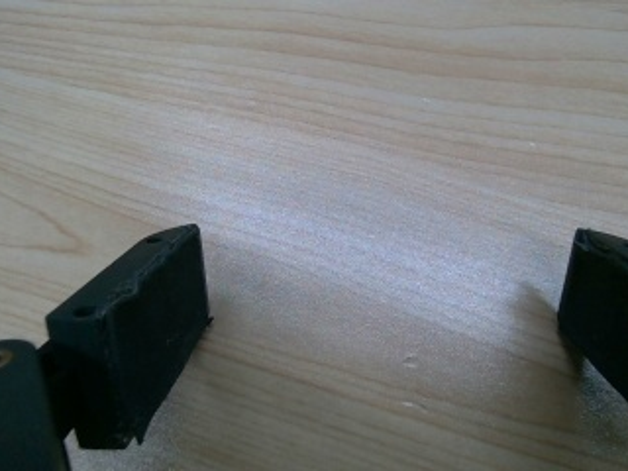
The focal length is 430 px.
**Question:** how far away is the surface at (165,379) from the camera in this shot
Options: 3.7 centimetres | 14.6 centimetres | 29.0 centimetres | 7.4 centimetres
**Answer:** 7.4 centimetres

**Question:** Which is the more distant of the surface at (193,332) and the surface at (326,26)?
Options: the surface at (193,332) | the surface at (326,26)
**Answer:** the surface at (326,26)

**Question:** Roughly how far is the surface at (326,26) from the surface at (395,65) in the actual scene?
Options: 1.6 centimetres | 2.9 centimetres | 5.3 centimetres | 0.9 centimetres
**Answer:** 2.9 centimetres

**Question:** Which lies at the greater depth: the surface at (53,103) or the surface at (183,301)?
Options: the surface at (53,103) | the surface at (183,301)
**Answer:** the surface at (53,103)

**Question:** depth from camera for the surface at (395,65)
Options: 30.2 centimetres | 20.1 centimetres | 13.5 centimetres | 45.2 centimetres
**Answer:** 13.5 centimetres

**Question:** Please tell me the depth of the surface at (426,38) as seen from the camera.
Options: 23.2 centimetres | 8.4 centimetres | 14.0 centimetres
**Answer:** 14.0 centimetres

